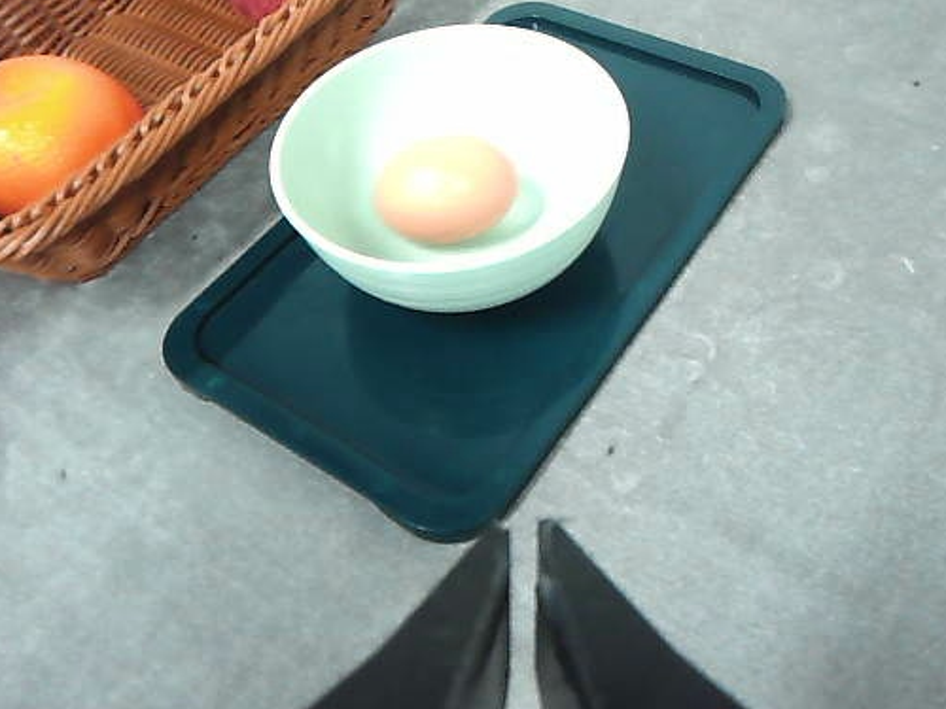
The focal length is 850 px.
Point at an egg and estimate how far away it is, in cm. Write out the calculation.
Location: (443, 188)
Edge pixels: (377, 190), (517, 190)
Apparent span = 517 − 377 = 140 px
Actual span ≈ 5.8 cm
Distance = focal length × actual span ÷ apparent span = 850 × 5.8 ÷ 140 = 35.2 cm
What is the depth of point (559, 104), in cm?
35.2
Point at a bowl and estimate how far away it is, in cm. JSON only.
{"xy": [515, 87], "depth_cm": 36.0}
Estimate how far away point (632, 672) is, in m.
0.083
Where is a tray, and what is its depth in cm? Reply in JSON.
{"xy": [436, 413], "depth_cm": 32.1}
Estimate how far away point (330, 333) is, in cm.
34.7
